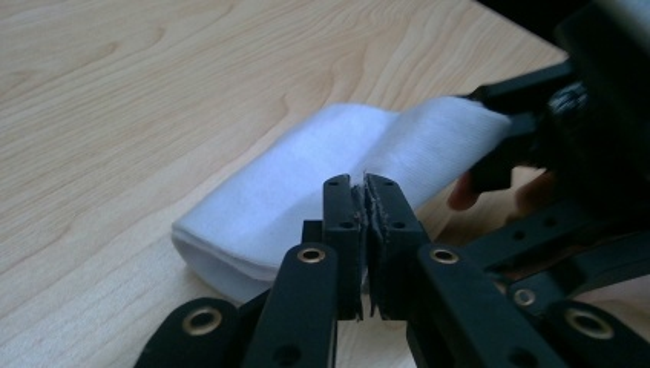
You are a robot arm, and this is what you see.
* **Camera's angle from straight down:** 38°
